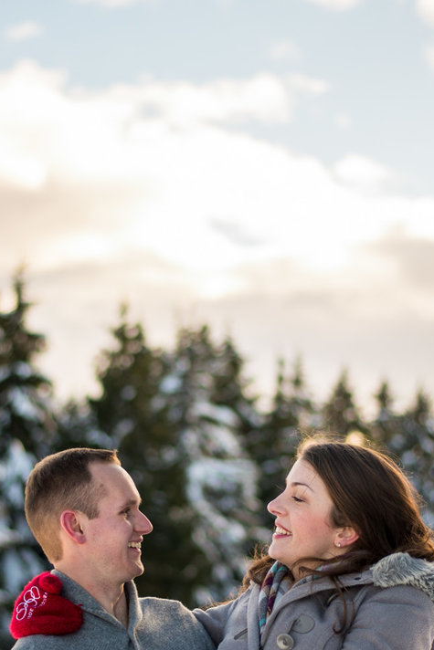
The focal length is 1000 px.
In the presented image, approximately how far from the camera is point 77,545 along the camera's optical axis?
2789mm

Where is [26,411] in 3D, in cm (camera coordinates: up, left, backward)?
(-222, 490, -2537)

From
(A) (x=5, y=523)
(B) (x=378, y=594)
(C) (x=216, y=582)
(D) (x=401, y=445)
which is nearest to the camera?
(B) (x=378, y=594)

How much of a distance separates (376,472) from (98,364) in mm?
27273

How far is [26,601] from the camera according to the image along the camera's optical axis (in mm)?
2666

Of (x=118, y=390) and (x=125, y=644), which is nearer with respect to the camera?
(x=125, y=644)

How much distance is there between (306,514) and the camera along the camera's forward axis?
2821mm

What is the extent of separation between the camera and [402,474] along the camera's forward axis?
2.98 metres

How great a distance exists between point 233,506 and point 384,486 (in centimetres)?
2675

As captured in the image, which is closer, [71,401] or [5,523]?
[5,523]

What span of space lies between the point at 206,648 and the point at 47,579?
551 mm

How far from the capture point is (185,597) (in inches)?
987

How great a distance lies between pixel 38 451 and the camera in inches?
1013

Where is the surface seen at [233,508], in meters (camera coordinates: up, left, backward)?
(-5.44, -0.49, -29.18)

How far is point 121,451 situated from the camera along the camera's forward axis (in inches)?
1067

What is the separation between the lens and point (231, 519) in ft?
97.3

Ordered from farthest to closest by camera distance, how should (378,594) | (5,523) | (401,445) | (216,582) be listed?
1. (401,445)
2. (216,582)
3. (5,523)
4. (378,594)

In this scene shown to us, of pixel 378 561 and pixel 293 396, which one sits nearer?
pixel 378 561

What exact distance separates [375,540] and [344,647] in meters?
0.43

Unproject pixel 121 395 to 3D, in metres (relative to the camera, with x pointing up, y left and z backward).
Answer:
(-2.04, 2.74, -28.36)

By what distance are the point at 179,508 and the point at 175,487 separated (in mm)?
643

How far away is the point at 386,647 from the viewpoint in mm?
2396

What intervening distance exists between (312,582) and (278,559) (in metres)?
0.21
